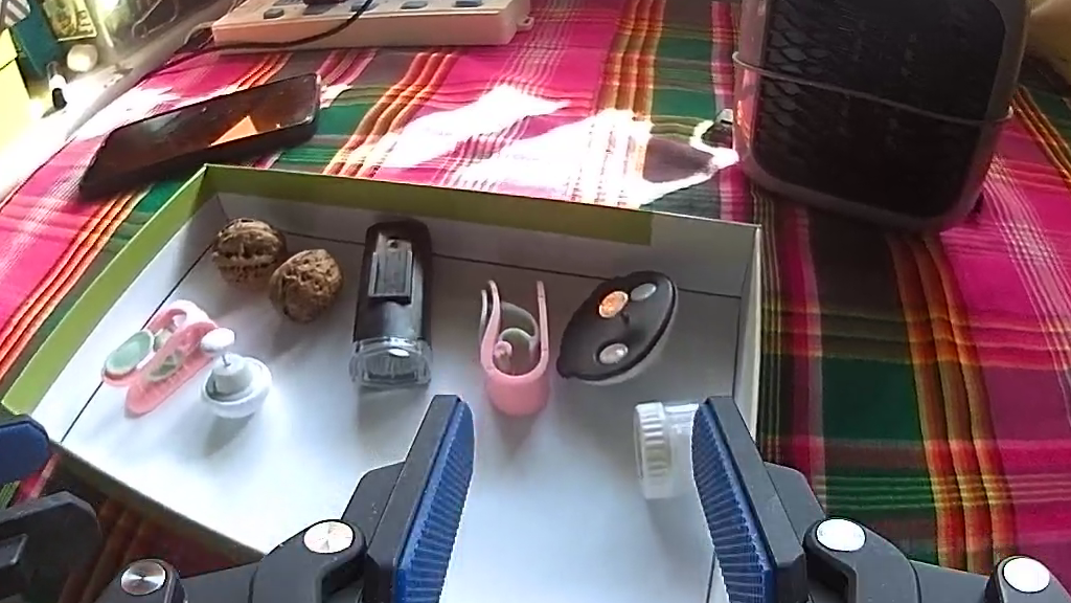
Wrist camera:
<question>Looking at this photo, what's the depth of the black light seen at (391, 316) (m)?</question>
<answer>0.21 m.</answer>
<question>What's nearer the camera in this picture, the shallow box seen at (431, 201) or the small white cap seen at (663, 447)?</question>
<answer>The small white cap.</answer>
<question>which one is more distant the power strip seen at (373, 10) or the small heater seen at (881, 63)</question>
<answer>The power strip.</answer>
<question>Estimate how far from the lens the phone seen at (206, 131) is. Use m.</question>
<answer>0.33 m.</answer>
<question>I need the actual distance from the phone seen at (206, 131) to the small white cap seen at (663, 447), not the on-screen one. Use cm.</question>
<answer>32 cm.</answer>
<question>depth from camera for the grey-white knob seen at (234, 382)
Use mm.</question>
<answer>189 mm.</answer>
